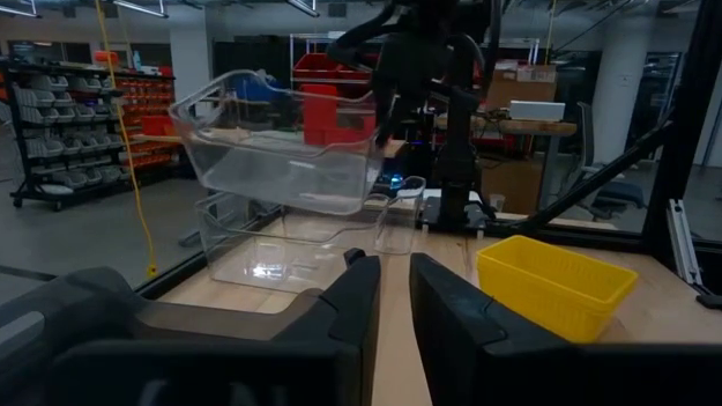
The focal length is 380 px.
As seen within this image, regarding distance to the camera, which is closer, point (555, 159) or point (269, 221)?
point (269, 221)

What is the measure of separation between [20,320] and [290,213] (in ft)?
1.693

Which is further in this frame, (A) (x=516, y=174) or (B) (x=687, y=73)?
(A) (x=516, y=174)

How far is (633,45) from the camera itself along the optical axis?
3.929 metres

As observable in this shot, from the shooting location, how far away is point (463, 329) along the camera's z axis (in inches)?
2.60

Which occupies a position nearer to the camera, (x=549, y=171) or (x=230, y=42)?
(x=549, y=171)

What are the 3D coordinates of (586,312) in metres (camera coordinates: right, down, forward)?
(0.234, 0.114, 0.380)

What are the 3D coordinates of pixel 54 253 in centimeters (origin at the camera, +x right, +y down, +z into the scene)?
(-200.7, 33.4, 245.1)

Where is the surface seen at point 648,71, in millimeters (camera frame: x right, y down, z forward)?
(3238, -1483, 4132)

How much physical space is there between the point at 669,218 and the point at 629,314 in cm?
24.5

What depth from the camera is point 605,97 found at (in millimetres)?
4103

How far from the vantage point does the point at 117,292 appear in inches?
10.96

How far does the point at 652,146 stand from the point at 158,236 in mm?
2940

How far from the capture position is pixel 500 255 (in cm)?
48.9

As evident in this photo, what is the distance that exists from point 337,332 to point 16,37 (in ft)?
19.686

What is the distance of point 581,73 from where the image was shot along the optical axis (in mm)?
4178

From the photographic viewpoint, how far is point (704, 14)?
0.561 m

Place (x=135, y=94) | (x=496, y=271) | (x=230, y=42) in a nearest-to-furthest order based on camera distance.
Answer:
(x=496, y=271) → (x=135, y=94) → (x=230, y=42)

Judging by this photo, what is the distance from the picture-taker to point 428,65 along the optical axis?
38.8 cm

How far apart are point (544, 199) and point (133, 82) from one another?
4118 millimetres

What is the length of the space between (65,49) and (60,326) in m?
5.529

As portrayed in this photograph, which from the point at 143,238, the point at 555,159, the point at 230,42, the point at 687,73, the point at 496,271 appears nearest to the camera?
the point at 496,271

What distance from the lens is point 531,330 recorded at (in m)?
0.063
